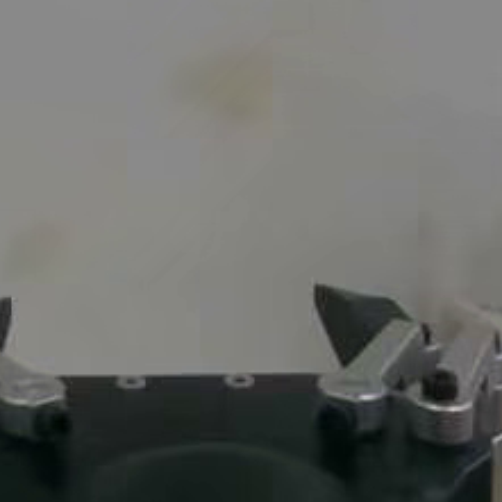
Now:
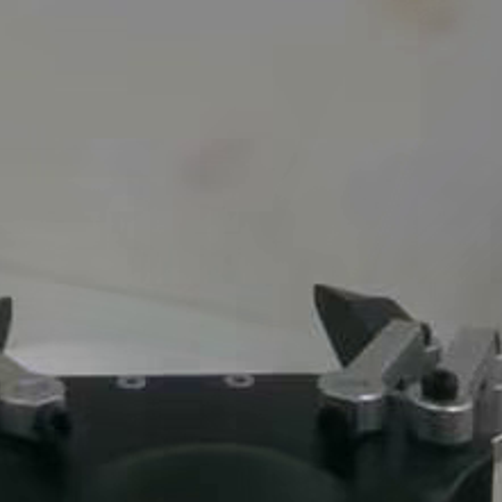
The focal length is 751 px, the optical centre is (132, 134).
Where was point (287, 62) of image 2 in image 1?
[99, 151]
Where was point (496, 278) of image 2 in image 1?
[306, 357]
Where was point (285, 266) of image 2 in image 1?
[104, 354]
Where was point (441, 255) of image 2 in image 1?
[255, 337]
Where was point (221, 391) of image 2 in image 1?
on the gripper
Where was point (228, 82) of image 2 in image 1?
[42, 171]
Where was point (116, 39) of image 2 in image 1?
out of view
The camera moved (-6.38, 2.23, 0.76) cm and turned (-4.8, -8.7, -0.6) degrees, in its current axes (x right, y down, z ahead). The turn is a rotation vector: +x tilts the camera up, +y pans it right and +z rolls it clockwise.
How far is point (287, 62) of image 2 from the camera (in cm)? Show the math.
Match in image 1: (99, 151)
Lens distortion: small
With the camera's turn undone = (99, 151) rotated by (4.8, 8.7, 0.6) degrees = (214, 88)
Parallax in x = 214 - 287 = -73 px
Pixels from centre = 214 - 132 = 82 px
Depth = (focal length × move right - pixels from centre × move ahead) / parallax = (751 × (-6.38) - 82 × 0.76) / (-73) = (-4791.38 - 62.32) / (-73) = -4853.7 / (-73) = 66.5 cm
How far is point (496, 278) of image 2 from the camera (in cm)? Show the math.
Match in image 1: (306, 357)
Lens distortion: small
With the camera's turn undone = (306, 357) rotated by (4.8, 8.7, 0.6) degrees = (424, 301)
Parallax in x = 424 - 496 = -72 px
Pixels from centre = 424 - 132 = 292 px
Depth = (focal length × move right - pixels from centre × move ahead) / parallax = (751 × (-6.38) - 292 × 0.76) / (-72) = (-4791.38 - 221.92) / (-72) = -5013.3 / (-72) = 69.6 cm
